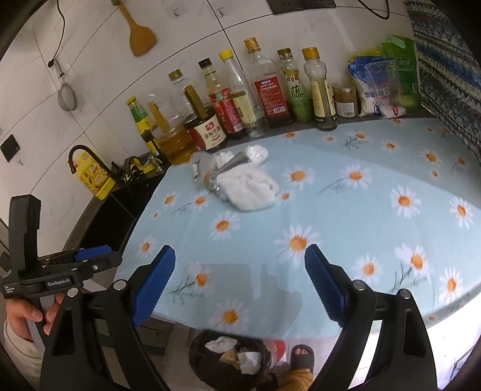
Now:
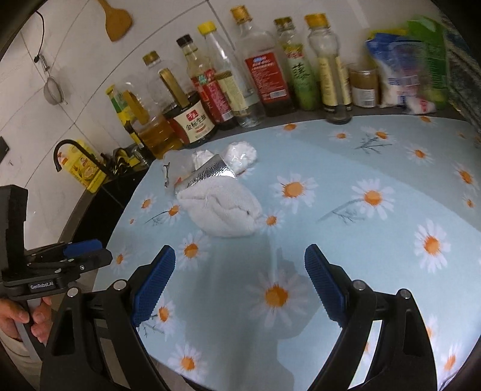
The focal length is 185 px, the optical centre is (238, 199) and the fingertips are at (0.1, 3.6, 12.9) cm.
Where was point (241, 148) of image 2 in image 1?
[257, 149]
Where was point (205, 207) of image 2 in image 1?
[241, 183]
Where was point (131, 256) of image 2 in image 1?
[159, 242]
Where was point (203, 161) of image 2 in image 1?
[227, 159]
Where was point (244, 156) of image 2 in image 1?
[259, 155]
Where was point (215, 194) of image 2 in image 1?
[249, 173]
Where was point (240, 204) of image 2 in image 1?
[267, 179]
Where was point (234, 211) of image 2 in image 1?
[262, 185]
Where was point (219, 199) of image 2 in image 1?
[252, 176]
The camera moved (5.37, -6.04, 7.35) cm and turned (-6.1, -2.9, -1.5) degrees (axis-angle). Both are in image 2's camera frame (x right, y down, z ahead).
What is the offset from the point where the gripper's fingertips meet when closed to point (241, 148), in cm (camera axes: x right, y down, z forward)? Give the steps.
Match in image 1: (257, 149)
Lens distortion: small
With the camera's turn undone = (257, 149) rotated by (6.1, 2.9, 1.5) degrees = (269, 127)
Parallax in x = 269 − 241 = 28 px
Pixels from centre = 269 − 238 = 31 px
Depth = (focal length × move right − pixels from centre × move ahead) ÷ parallax = (185 × 5.37 − 31 × 7.35) ÷ 28 = (993.45 − 227.85) ÷ 28 = 765.6 ÷ 28 = 27.3 cm
Right of the camera ≈ 0.5 cm
Down from the camera ≈ -7.7 cm
From the fingertips = (right, down, depth) − fingertips = (0.5, -7.7, 27.3) − (0.1, 3.6, 12.9) = (0.4, -11.3, 14.4) cm
Between the fingers? no
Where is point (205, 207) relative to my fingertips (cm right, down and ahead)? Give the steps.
Match in image 1: (241, 183)
Lens distortion: small
With the camera's turn undone = (241, 183) rotated by (6.1, 2.9, 1.5) degrees = (251, 163)
Parallax in x = 251 − 205 = 46 px
Pixels from centre = 251 − 238 = 13 px
Depth = (focal length × move right − pixels from centre × move ahead) ÷ parallax = (185 × 5.37 − 13 × 7.35) ÷ 46 = (993.45 − 95.55) ÷ 46 = 897.9 ÷ 46 = 19.5 cm
Right of the camera = (x − centre x) × depth ÷ focal length = (205 − 238) × 19.5 ÷ 185 = -3.5 cm
Down from the camera = (y − centre y) × depth ÷ focal length = (207 − 199) × 19.5 ÷ 185 = 0.8 cm
From the fingertips = (right, down, depth) − fingertips = (-3.5, 0.8, 19.5) − (0.1, 3.6, 12.9) = (-3.6, -2.8, 6.6) cm
Between the fingers? no
